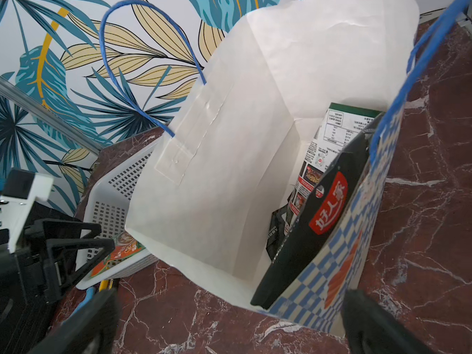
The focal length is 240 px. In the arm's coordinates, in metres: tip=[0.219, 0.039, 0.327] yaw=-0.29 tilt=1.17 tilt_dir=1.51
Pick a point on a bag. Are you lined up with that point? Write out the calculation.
Bag: pixel (226, 142)
Going straight down, the gripper lands at: (341, 343)
Gap right in the image ≈ -0.076 m
Gap up in the image ≈ 0.216 m
Image right, in the arm's axes = (cos(yaw), sin(yaw)) = (cos(-0.29), sin(-0.29)) = (0.958, -0.286)
Image up, in the arm's axes = (-sin(yaw), cos(yaw)) = (0.286, 0.958)
Move = gap right × image right + gap up × image up = -0.076 × (0.958, -0.286) + 0.216 × (0.286, 0.958) = (-0.011, 0.229) m
Goal = tip + move = (0.219, 0.039) + (-0.011, 0.229) = (0.208, 0.268) m
Distance to move = √((-0.011)² + 0.229²) = 0.229 m
Lined up (within 0.02 m)? 0.229 ≥ 0.02, so no
